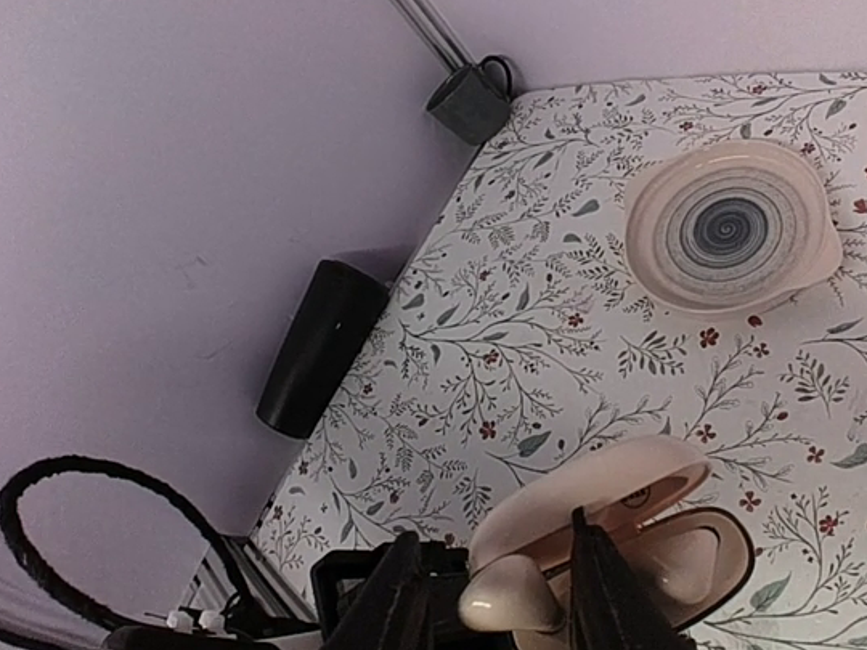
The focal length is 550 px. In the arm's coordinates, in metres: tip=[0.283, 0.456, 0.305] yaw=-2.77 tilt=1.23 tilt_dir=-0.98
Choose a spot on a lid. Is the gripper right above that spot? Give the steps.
Lid: at (626, 482)
Going straight down, the gripper lands at: (745, 608)
Offset right in the picture: about 0.024 m, ignoring height (the point only appears left of the landing spot because of the viewpoint)
Offset up in the picture: about 0.010 m
Picture right, in the arm's axes = (cos(yaw), sin(yaw)) = (cos(-2.77), sin(-2.77)) = (-0.932, -0.363)
Picture up, in the arm's axes = (-sin(yaw), cos(yaw)) = (0.363, -0.932)
Move = offset right * picture right + offset up * picture up = 0.024 * (-0.932, -0.363) + 0.010 * (0.363, -0.932) = (-0.019, -0.018) m
Target = tip + move = (0.283, 0.456) + (-0.019, -0.018) = (0.264, 0.438) m
Length of the move = sqrt((-0.019)^2 + (-0.018)^2) = 0.026 m
Lined up (within 0.02 m)? 0.026 >= 0.02, so no
